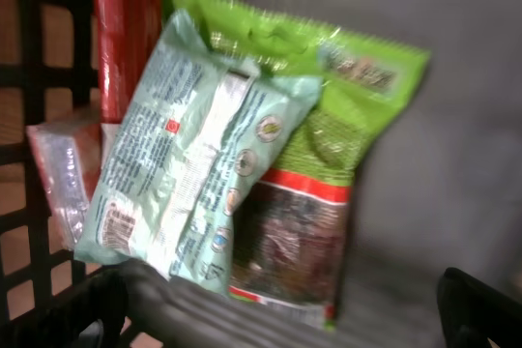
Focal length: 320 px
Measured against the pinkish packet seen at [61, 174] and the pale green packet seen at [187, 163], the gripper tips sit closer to the pale green packet.
